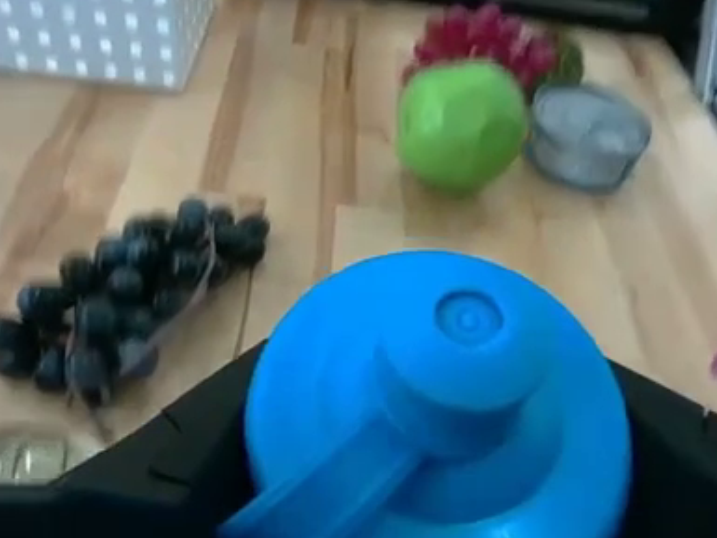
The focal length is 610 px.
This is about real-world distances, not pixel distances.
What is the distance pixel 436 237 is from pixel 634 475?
1.004 ft

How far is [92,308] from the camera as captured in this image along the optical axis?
0.262m

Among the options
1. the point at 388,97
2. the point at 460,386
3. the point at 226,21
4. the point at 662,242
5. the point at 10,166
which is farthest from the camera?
the point at 226,21

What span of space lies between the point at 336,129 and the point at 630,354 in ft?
0.799

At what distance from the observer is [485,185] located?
0.386 metres

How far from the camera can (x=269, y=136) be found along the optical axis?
41.6 centimetres

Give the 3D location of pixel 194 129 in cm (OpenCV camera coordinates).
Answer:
(-11.2, -9.6, 41.1)

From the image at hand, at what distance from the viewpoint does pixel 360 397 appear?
61 millimetres

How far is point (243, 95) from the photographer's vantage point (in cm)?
44.1

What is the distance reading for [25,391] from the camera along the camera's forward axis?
10.93 inches

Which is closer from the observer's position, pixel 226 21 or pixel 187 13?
pixel 187 13

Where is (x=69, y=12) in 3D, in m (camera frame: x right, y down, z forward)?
(-0.187, -0.166, 0.385)

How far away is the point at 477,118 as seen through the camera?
0.352 meters

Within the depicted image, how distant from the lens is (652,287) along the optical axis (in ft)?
1.220

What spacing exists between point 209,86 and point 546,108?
0.247 m

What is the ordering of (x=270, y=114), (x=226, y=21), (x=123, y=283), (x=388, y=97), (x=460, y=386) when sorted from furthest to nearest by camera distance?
(x=226, y=21)
(x=388, y=97)
(x=270, y=114)
(x=123, y=283)
(x=460, y=386)

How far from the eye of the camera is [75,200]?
1.167 ft

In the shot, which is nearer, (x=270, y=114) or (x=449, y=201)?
(x=449, y=201)

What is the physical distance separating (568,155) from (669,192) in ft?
0.297

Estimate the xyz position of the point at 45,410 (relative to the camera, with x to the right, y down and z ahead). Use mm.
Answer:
(-141, 64, 274)

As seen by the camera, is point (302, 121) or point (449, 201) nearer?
point (449, 201)

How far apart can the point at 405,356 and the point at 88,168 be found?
370mm

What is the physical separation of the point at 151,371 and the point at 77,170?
0.163m
